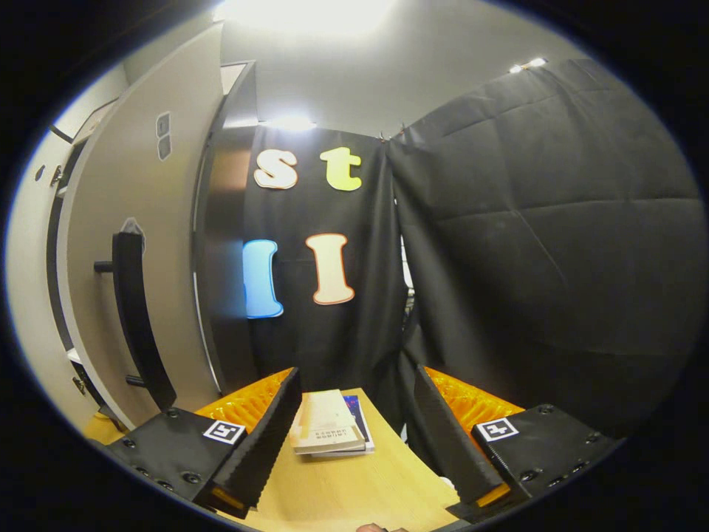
the spot at (x=325, y=126)/the spot at (x=329, y=232) farther from lens: the spot at (x=325, y=126)
measured distance the spot at (x=451, y=112) to the spot at (x=329, y=232): 75.8 centimeters
the spot at (x=526, y=370) range from camera: 46.7 centimeters
